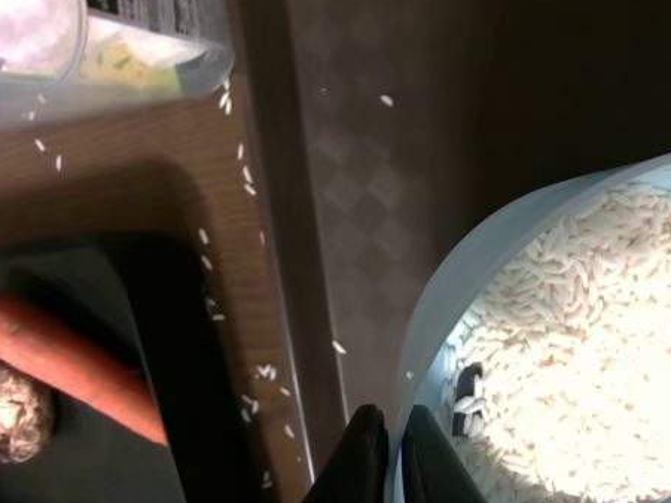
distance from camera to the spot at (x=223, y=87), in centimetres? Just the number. 19.1
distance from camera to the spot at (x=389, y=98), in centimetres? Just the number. 16.0
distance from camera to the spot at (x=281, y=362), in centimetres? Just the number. 20.8
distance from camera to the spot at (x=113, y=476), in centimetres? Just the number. 27.7
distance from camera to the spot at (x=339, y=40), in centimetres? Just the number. 16.4
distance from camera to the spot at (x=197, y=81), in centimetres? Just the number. 18.1
